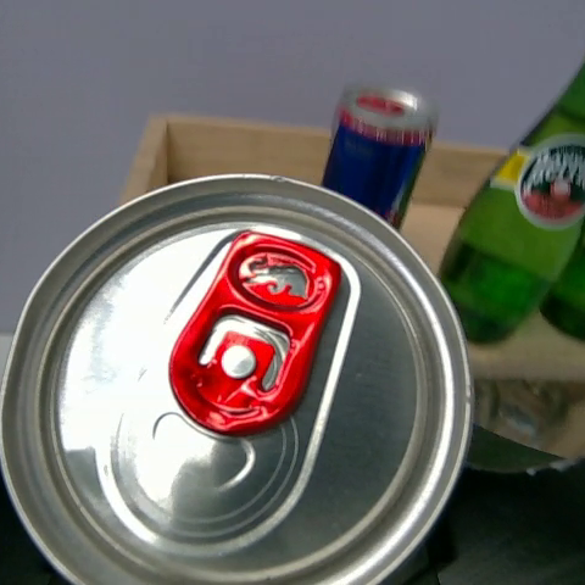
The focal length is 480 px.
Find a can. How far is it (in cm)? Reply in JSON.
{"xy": [384, 127], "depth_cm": 23.2}
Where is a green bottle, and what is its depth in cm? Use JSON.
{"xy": [511, 246], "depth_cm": 26.1}
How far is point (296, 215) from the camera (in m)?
0.08
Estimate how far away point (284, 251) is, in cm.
7.8
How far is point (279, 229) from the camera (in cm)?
8.1
